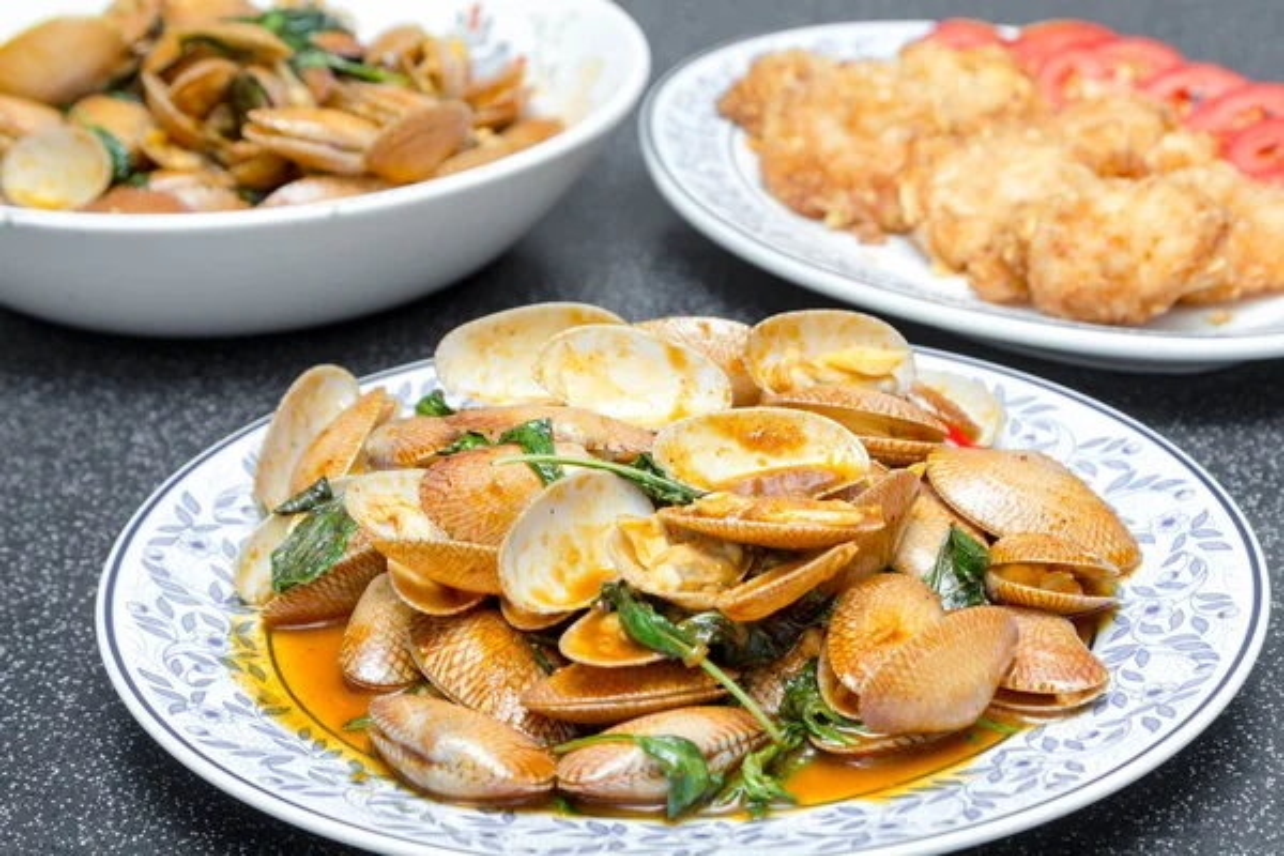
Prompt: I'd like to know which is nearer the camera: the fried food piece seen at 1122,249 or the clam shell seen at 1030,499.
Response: Between the fried food piece seen at 1122,249 and the clam shell seen at 1030,499, the one more in the foreground is the clam shell.

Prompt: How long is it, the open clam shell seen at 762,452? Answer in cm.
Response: Measured end to end, the open clam shell seen at 762,452 is approximately 4.7cm.

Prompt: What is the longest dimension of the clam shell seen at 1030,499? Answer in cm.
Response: The maximum extent of the clam shell seen at 1030,499 is roughly 5.2cm.

